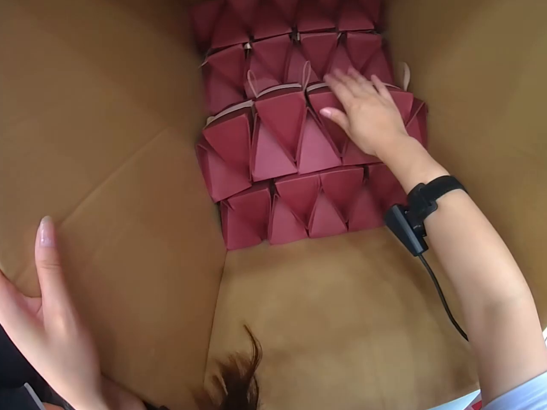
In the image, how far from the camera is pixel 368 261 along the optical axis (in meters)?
0.43

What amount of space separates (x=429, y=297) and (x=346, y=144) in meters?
0.29

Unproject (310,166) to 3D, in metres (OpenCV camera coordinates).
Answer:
(0.062, -0.066, 0.445)

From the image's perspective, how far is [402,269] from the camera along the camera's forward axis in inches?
15.50

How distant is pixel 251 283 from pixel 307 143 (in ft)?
0.87

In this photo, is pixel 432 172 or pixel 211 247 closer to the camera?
pixel 432 172

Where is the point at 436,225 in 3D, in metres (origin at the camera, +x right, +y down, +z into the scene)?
(0.166, 0.020, 0.231)

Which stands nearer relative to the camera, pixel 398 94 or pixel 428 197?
pixel 428 197

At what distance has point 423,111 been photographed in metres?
0.38

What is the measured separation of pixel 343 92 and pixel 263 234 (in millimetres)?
308

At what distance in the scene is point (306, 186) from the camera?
46.5 cm

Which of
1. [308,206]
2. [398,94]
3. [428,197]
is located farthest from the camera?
[308,206]

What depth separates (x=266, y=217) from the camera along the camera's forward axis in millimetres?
501

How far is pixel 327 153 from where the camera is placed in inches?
17.08

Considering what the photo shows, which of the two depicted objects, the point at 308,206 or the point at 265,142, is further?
the point at 308,206

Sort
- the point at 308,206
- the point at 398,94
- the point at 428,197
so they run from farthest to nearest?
1. the point at 308,206
2. the point at 398,94
3. the point at 428,197

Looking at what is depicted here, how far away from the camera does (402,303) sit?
1.112 feet

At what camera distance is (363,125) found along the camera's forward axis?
0.32 m

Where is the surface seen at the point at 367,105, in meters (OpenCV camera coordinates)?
(0.125, -0.137, 0.322)

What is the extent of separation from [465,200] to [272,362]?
31.4 centimetres

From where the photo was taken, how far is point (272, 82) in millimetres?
507

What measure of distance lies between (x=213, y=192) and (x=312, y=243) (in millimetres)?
214

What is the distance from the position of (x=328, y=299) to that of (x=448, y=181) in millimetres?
256
